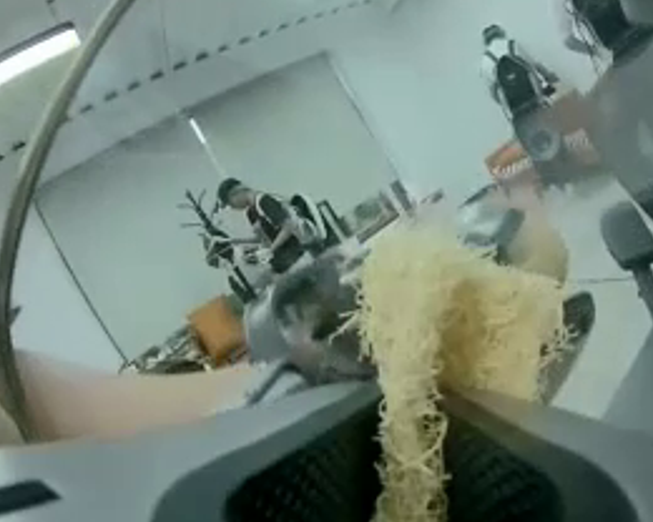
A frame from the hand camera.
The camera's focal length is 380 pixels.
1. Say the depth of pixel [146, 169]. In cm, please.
383.9 cm.
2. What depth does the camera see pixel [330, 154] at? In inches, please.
172.8 in.
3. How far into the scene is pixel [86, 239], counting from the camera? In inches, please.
144.0 in.
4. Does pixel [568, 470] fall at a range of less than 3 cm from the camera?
No.
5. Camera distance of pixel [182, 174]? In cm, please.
394.6 cm.
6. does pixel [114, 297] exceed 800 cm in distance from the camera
No.
